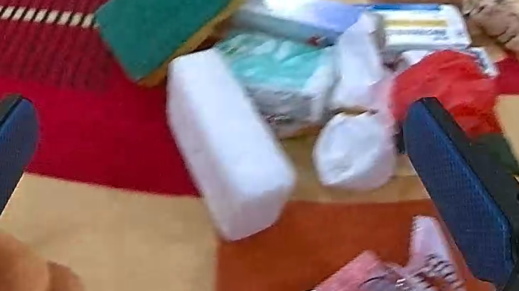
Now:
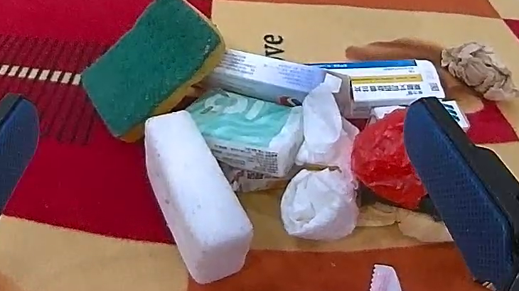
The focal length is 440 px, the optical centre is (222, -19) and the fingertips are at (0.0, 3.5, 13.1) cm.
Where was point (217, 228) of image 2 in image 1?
[257, 179]
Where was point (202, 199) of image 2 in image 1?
[240, 147]
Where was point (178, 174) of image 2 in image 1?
[212, 120]
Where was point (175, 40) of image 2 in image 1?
out of view
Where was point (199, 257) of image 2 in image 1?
[232, 212]
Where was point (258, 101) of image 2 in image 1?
[286, 41]
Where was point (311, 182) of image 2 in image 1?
[348, 127]
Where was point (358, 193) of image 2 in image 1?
[399, 139]
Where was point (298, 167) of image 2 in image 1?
[334, 111]
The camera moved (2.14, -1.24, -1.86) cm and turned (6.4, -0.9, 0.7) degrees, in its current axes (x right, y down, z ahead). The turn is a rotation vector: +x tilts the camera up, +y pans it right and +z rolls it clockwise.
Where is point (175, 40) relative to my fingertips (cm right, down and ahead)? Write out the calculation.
Same point in image 1: out of view, so can't triangulate
Depth ≈ 28.5 cm
Right of the camera = (x - centre x) · depth / focal length = (175 - 222) · 28.5 / 440 = -3.0 cm
Down from the camera = (y - centre y) · depth / focal length = (40 - (-19)) · 28.5 / 440 = 3.8 cm
Offset = (right, down, depth) - fingertips = (-3.0, 3.8, 28.5) - (0.0, 3.5, 13.1) = (-3.0, 0.3, 15.4) cm
Would the fingertips close on that exact spot? no
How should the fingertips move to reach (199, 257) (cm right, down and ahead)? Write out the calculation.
Same point in image 1: (232, 212)
Lens distortion: too large to triangulate
Depth ≈ 17.6 cm
Right of the camera ≈ -1.1 cm
Down from the camera ≈ 12.9 cm
Offset = (right, down, depth) - fingertips = (-1.1, 12.9, 17.6) - (0.0, 3.5, 13.1) = (-1.1, 9.4, 4.5) cm
Would the fingertips close on that exact spot? no
